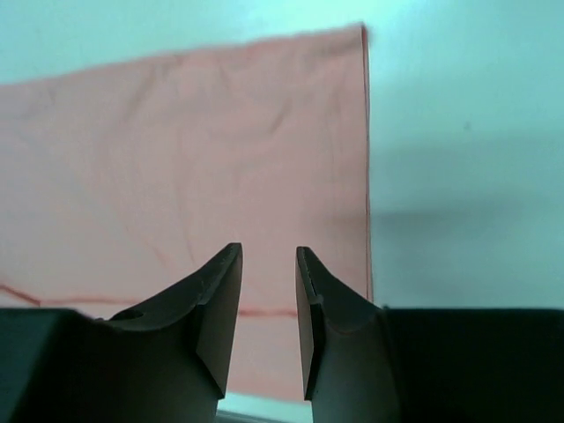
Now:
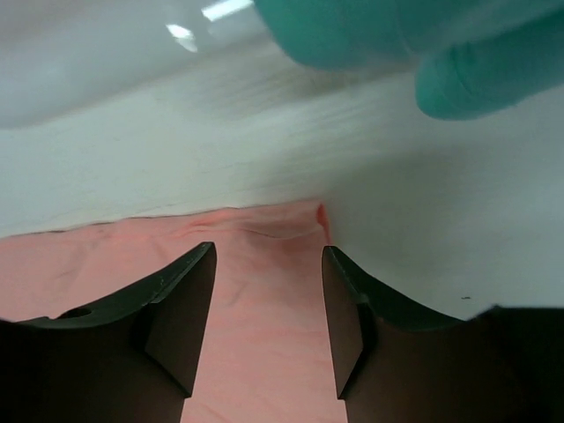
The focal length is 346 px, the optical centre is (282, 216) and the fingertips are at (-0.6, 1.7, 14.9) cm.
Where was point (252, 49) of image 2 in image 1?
out of view
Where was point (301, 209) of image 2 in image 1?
[344, 35]
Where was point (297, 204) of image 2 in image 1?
[340, 29]
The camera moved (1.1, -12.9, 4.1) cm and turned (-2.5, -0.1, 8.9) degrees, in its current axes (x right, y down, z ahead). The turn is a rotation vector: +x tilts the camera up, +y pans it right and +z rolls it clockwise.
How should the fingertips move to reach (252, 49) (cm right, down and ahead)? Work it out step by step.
Match in image 1: out of view, so can't triangulate
Depth ≈ 15.0 cm
Right of the camera = (x - centre x) * depth / focal length = (252 - 282) * 15.0 / 346 = -1.3 cm
Down from the camera = (y - centre y) * depth / focal length = (49 - 216) * 15.0 / 346 = -7.2 cm
From the fingertips = (right, down, depth) - fingertips = (-1.3, -7.2, 15.0) - (-0.6, 1.7, 14.9) = (-0.7, -8.9, 0.1) cm
Would the fingertips close on that exact spot? no
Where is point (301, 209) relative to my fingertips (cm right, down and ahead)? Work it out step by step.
Match in image 1: (344, 35)
Lens distortion: small
Corrected for the turn = (344, 35) rotated by (2.5, 0.1, -8.9) degrees = (316, 8)
Disparity in y = 8 - 209 = -201 px
Pixels from centre = 8 - 216 = -208 px
Depth = (focal length * move down - pixels from centre * move ahead) / disparity = (346 * (-12.9) - (-208) * 4.1) / (-201) = (-4463.4 - (-852.8)) / (-201) = -3610.6 / (-201) = 18.0 cm
Right of the camera = (x - centre x) * depth / focal length = (301 - 282) * 18.0 / 346 = 1.0 cm
Down from the camera = (y - centre y) * depth / focal length = (209 - 216) * 18.0 / 346 = -0.4 cm
From the fingertips = (right, down, depth) - fingertips = (1.0, -0.4, 18.0) - (-0.6, 1.7, 14.9) = (1.6, -2.1, 3.1) cm
Would the fingertips close on that exact spot? no
